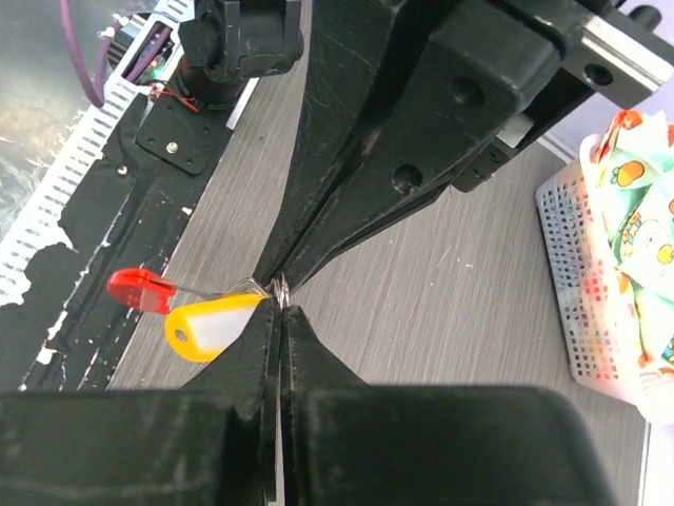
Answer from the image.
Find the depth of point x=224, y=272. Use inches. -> Estimated at 17.3 in.
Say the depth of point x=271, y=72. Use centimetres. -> Around 38.3 cm.
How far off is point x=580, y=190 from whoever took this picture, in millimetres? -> Roughly 594 mm.
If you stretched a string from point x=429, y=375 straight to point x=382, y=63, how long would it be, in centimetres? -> 47.9 cm or so.
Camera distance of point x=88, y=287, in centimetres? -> Somewhere near 37.7 cm.
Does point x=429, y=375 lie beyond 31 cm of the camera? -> Yes.
